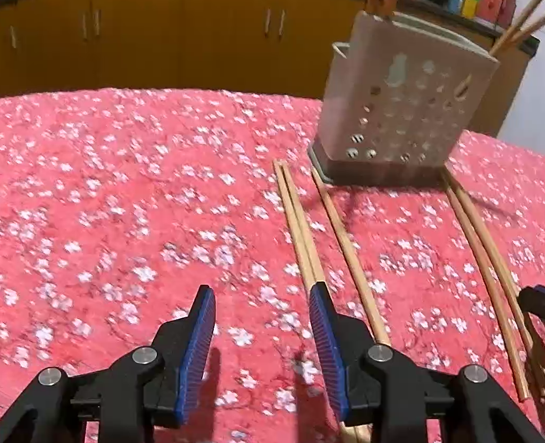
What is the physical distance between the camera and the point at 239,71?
1.281m

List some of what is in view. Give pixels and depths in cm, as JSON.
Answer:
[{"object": "red flowered tablecloth", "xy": [80, 212], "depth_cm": 20.7}, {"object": "beige perforated utensil holder", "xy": [402, 111], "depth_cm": 22.8}]

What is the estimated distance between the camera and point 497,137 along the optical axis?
172.9cm

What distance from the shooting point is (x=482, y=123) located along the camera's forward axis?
5.373 ft

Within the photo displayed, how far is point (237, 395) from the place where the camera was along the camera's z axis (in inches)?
5.65

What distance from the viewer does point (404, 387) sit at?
0.217 feet

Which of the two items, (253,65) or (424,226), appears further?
(253,65)

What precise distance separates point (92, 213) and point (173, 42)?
1203 millimetres

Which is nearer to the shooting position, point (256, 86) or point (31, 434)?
point (31, 434)

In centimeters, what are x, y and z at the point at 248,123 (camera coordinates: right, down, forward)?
(-2.4, -9.9, 32.0)

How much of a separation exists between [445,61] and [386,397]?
0.228m

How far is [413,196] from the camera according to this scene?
280mm

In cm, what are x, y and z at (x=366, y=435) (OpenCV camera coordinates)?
(4.8, 10.8, 13.3)

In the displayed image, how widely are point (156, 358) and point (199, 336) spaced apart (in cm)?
2.0

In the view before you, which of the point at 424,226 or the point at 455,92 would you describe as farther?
the point at 424,226

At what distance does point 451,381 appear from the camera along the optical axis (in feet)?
0.233

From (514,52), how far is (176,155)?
200.3cm

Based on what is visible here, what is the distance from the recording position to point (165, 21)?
3.475ft
